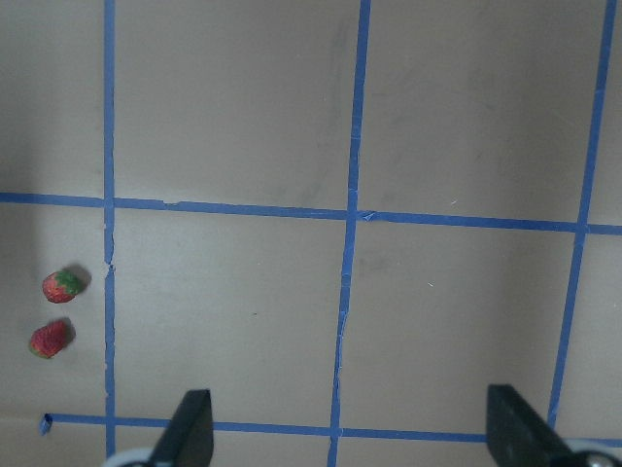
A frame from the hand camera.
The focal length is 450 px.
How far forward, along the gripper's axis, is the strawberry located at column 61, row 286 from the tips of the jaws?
274 millimetres
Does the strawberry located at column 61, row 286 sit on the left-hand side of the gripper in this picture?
yes
